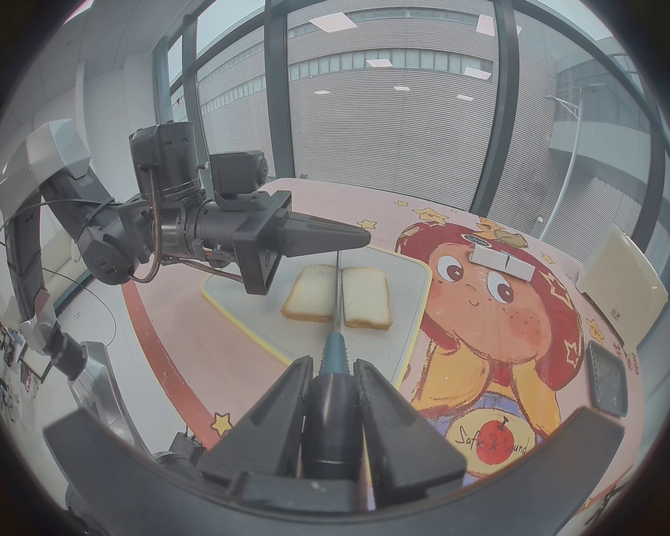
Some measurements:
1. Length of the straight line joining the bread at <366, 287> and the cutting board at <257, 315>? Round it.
About 5 inches.
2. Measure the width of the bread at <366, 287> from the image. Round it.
I'd estimate 2 inches.
